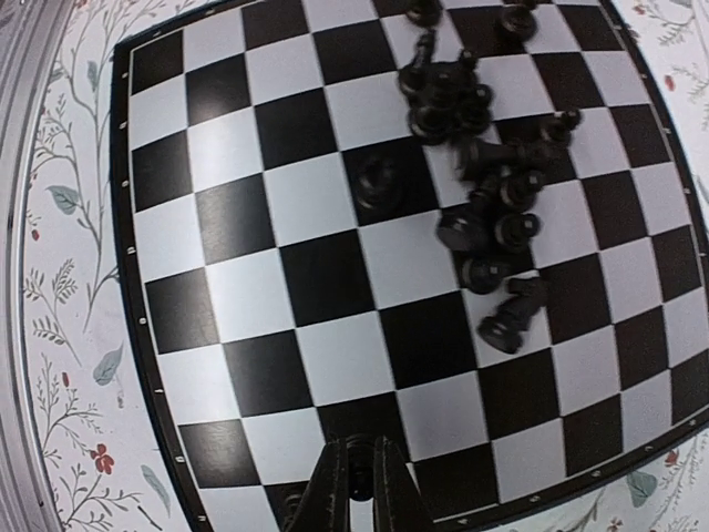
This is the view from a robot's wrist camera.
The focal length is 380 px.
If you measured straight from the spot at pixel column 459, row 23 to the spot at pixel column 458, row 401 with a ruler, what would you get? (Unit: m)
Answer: I get 0.165 m.
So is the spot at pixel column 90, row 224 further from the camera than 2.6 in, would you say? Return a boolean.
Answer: True
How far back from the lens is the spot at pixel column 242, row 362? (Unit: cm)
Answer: The camera is 14.1 cm from the spot at pixel column 242, row 362.
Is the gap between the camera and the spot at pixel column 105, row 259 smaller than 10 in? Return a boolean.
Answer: True
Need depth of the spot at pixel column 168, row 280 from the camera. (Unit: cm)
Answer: 14.5 cm or so.
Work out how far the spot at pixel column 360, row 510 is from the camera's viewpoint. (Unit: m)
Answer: 0.134 m.
